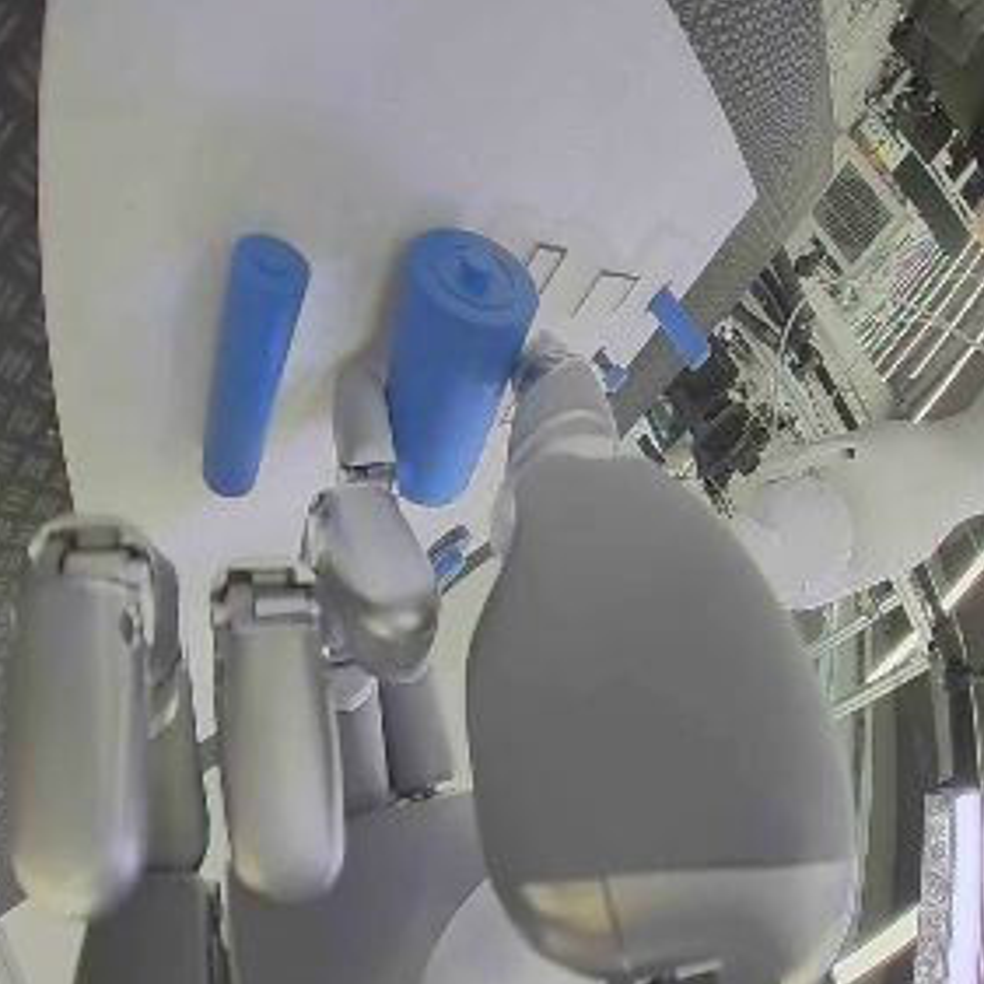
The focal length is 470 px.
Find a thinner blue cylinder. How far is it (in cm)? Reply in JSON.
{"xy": [257, 362], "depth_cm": 7.8}
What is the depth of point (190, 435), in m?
0.102
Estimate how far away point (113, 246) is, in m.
0.059
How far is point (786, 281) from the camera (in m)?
0.621
